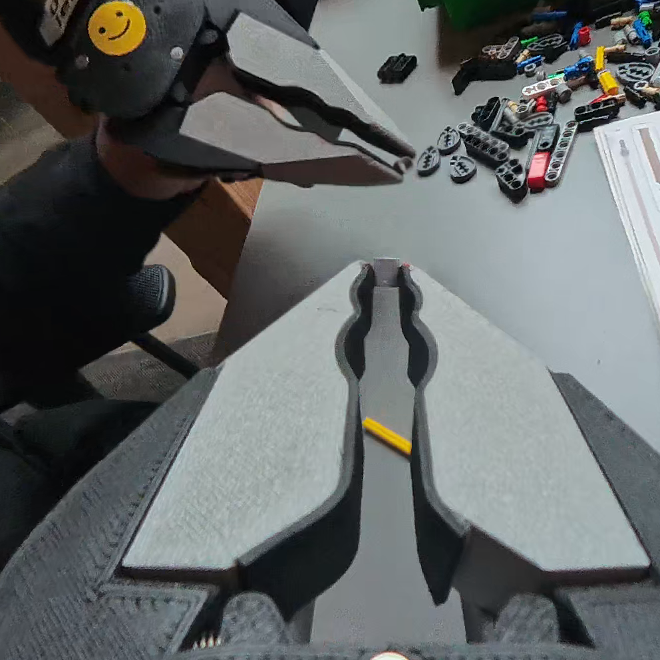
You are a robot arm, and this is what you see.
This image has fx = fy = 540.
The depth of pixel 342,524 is 3 inches.
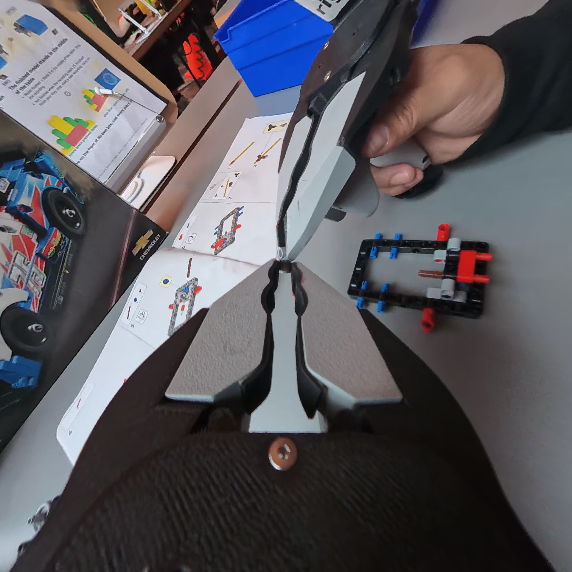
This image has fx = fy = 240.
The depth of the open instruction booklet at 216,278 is 11 inches.
